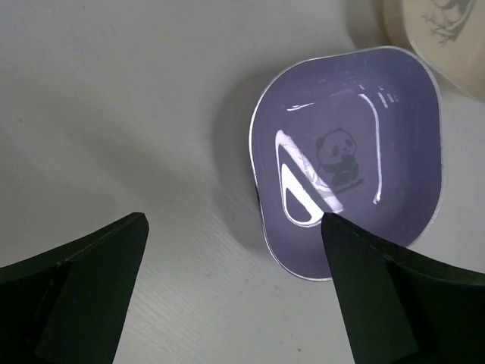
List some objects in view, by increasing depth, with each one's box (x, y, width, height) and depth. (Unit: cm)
- purple bowl: [249, 47, 193, 234], 22.4 cm
- beige bowl: [384, 0, 101, 102], 23.4 cm

